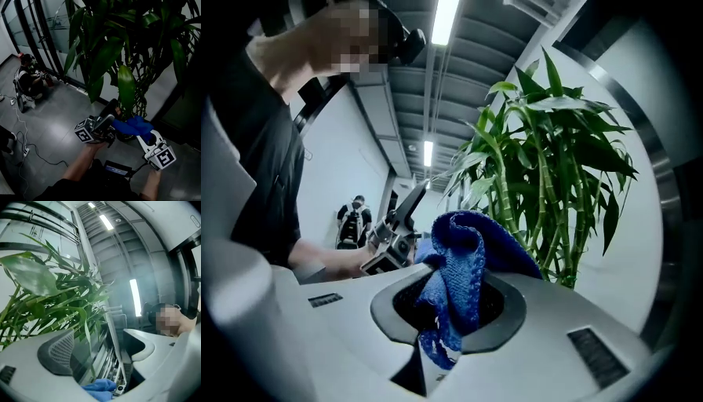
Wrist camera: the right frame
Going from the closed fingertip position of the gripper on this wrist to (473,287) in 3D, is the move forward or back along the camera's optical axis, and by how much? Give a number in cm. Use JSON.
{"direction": "back", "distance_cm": 3.6}

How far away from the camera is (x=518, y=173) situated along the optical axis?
41.6cm

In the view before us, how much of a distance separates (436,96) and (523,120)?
231.8cm

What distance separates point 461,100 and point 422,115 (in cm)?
94.3

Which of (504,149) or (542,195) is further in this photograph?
(504,149)

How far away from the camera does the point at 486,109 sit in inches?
17.06

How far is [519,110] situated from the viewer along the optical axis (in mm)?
273

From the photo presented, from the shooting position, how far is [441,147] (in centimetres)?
337.7

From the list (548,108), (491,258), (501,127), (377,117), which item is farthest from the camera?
(377,117)

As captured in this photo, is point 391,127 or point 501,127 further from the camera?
point 391,127

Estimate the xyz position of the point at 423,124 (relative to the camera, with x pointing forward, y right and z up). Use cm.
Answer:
(248.1, -64.7, 179.3)

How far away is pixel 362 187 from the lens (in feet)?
9.872

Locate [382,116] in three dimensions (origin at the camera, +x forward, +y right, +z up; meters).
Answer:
(1.927, -1.427, 1.721)

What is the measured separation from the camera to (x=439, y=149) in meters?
3.502

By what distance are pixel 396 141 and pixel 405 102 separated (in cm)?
106.1

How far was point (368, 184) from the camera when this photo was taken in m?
3.348

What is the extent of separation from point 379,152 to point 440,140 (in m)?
2.254

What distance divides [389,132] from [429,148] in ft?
3.622

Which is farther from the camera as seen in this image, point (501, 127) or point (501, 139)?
point (501, 127)

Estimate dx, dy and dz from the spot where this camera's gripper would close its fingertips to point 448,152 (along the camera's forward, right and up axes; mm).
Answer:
(3497, -97, 1573)

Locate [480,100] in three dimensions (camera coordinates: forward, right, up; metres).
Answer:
(1.811, 0.539, 1.869)

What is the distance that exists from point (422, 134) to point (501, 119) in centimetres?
301.7

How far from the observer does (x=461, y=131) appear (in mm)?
2674

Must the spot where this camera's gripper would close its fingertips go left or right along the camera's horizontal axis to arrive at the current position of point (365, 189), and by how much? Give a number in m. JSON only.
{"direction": "left", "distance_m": 2.616}

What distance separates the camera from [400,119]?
241.6 cm

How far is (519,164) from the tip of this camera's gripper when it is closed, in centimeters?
45.2

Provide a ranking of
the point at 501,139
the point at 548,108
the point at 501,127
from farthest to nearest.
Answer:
1. the point at 501,127
2. the point at 501,139
3. the point at 548,108
